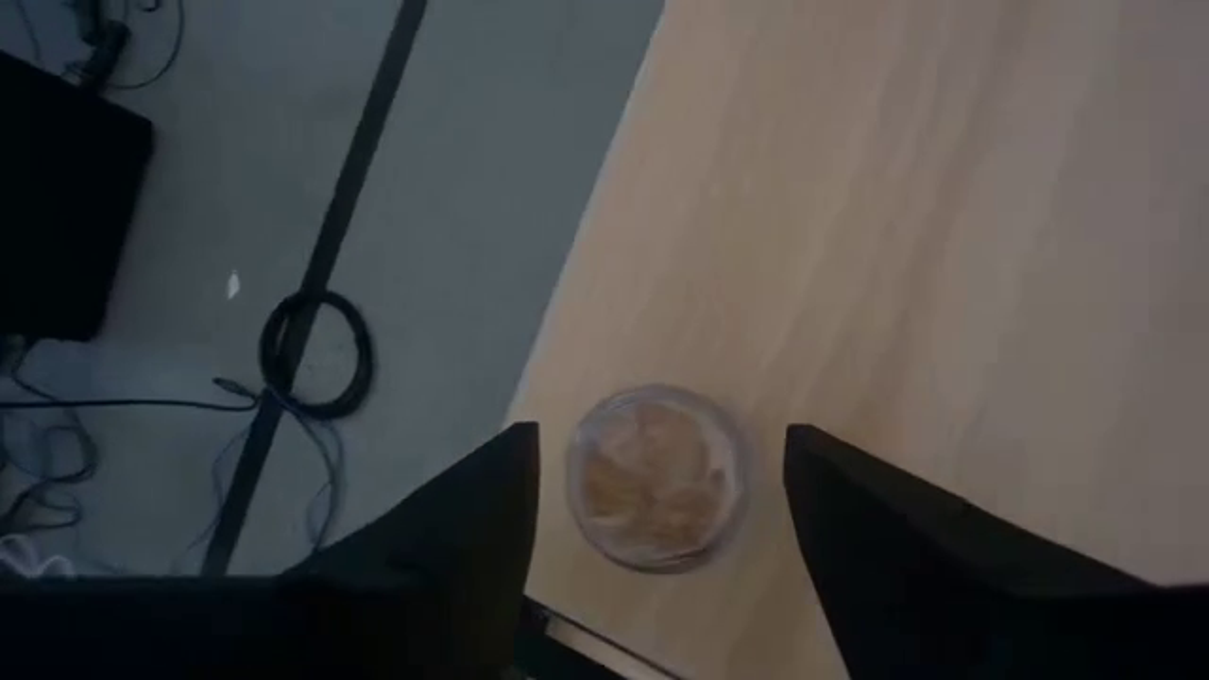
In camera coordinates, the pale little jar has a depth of seventeen centimetres.
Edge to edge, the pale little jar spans five centimetres.
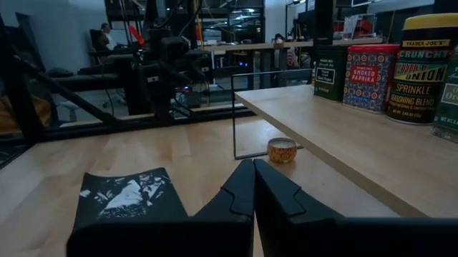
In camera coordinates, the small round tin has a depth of forty-seven centimetres.
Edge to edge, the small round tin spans six centimetres.
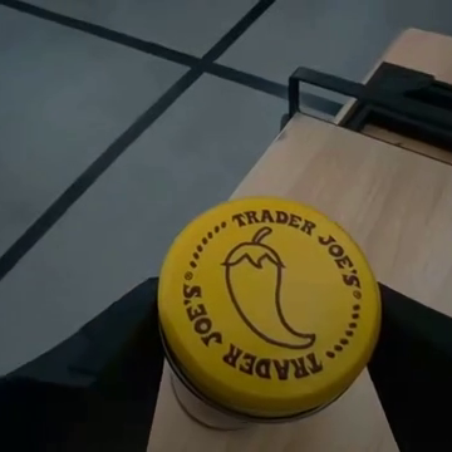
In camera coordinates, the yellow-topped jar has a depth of eight centimetres.
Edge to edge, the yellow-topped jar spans four centimetres.
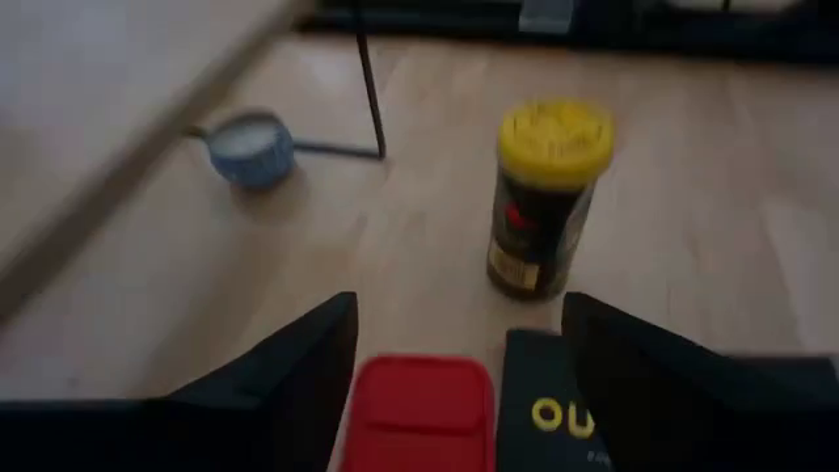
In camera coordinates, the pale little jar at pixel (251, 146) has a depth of thirty-one centimetres.
